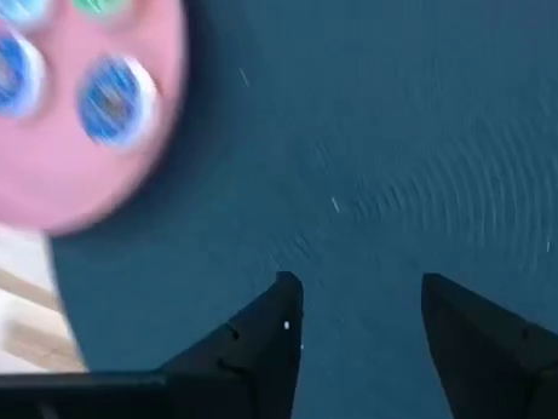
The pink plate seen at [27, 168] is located 24.7 cm from the end effector's fingertips.
